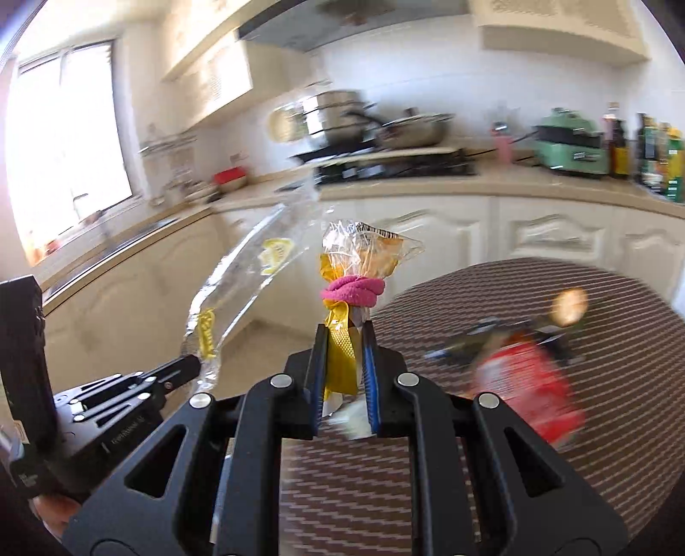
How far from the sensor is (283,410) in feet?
0.22

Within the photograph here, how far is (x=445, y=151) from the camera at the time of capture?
2.385 ft

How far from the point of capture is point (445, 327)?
0.983 ft

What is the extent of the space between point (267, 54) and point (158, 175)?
40.16 inches

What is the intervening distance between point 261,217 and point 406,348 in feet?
3.07

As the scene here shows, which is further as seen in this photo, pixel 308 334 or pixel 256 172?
pixel 256 172

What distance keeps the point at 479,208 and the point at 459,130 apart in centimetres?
59.3

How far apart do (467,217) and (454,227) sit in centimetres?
5.0

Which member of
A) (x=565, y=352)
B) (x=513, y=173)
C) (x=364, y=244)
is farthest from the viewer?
(x=513, y=173)

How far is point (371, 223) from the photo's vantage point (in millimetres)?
836

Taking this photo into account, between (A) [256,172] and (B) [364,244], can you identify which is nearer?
(B) [364,244]

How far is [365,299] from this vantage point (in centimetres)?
11.8

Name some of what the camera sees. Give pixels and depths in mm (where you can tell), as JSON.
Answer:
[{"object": "pink band", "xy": [353, 291]}, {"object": "orange slice", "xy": [570, 302], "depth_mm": 236}, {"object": "yellow wrapper", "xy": [343, 359], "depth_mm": 107}]

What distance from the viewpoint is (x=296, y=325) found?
1.33 metres

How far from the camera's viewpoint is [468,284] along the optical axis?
368mm

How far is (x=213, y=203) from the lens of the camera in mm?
1271

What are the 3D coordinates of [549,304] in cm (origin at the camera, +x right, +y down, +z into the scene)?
(27.7, 5.5, 27.8)

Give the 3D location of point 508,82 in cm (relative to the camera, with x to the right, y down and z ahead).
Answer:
(70.4, -78.4, 77.4)
